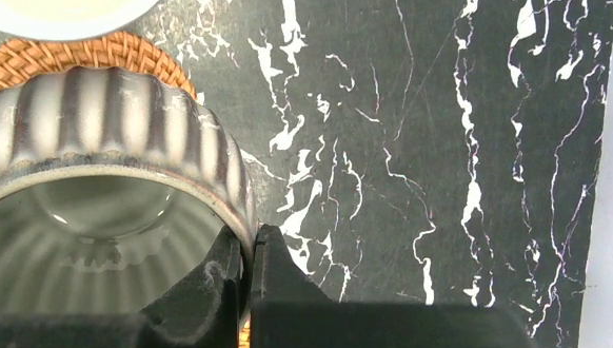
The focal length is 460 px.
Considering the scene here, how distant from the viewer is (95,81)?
10.5 centimetres

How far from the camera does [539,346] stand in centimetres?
37.5

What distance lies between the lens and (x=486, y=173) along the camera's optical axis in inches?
11.60

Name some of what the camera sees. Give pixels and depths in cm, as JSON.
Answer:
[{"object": "orange woven coaster", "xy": [13, 65], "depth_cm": 17.3}, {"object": "ribbed grey cup", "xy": [81, 134], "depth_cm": 9.7}]

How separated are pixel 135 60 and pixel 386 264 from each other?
18.5 cm

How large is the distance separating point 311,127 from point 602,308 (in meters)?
0.316

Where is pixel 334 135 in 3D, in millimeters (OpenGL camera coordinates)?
(14, 20, -244)

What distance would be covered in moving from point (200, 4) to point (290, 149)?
0.081 metres

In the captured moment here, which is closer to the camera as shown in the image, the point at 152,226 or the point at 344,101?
the point at 152,226

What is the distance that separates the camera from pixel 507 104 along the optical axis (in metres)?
0.285

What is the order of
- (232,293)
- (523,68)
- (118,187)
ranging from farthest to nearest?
(523,68)
(118,187)
(232,293)

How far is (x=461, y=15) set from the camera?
25.3 centimetres

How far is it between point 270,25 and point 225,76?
0.103 ft

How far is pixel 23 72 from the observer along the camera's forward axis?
0.175 metres

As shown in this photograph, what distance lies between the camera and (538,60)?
0.284 m

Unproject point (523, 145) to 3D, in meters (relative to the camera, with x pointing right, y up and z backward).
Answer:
(0.138, 0.018, -0.300)

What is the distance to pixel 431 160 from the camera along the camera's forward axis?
0.275 meters

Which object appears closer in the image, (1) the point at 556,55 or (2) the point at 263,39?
(2) the point at 263,39
